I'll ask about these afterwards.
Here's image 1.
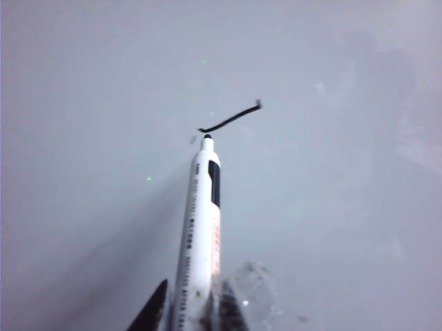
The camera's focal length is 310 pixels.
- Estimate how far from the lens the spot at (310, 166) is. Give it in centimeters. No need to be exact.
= 21
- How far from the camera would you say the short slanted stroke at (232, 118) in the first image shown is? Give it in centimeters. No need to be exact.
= 22
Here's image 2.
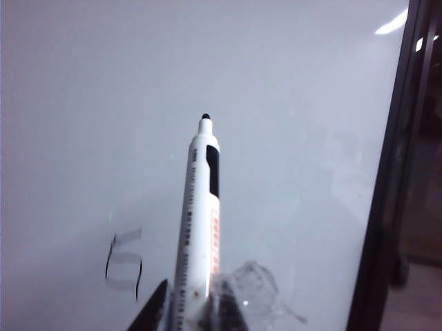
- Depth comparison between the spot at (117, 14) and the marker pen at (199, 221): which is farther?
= spot at (117, 14)
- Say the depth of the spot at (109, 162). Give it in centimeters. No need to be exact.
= 46
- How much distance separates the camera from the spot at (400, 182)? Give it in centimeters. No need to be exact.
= 38
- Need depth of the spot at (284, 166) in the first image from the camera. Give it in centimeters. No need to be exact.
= 22
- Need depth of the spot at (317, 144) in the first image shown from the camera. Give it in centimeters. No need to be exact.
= 21
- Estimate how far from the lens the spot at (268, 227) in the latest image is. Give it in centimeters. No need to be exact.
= 43
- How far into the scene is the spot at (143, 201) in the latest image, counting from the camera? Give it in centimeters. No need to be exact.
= 46
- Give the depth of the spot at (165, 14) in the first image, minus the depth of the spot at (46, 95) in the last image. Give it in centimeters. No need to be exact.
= -26
